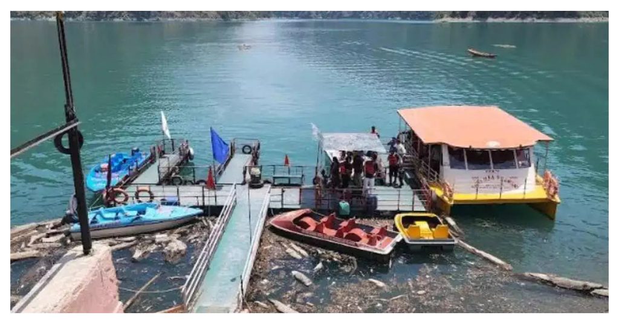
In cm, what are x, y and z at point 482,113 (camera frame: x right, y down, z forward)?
(951, -268, 2689)

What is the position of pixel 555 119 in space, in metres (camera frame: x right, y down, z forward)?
(24.59, -4.20, 48.84)

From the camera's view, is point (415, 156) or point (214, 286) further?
point (415, 156)

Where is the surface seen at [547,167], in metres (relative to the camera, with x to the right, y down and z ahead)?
(16.98, 0.37, 34.84)

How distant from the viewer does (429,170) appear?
80.6 ft

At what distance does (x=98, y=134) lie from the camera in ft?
143

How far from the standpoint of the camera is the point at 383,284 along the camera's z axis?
1762 centimetres

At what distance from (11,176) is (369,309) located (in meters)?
27.7

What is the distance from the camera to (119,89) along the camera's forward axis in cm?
6400

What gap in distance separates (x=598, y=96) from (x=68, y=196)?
57.8 metres

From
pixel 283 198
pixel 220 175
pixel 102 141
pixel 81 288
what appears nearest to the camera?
pixel 81 288

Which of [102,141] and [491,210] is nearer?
[491,210]

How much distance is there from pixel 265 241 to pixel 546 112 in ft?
140

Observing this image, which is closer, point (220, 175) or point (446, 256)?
point (446, 256)

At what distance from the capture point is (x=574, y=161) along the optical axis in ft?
118

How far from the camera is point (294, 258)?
1927 centimetres

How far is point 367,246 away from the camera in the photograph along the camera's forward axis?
19.0 m

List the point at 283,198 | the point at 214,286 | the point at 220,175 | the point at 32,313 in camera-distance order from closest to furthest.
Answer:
1. the point at 32,313
2. the point at 214,286
3. the point at 283,198
4. the point at 220,175

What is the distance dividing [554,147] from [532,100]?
66.0 feet

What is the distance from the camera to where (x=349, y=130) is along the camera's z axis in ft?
152

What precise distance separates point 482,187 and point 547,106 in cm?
3755

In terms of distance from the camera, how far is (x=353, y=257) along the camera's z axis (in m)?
19.2

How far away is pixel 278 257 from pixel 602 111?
46308mm
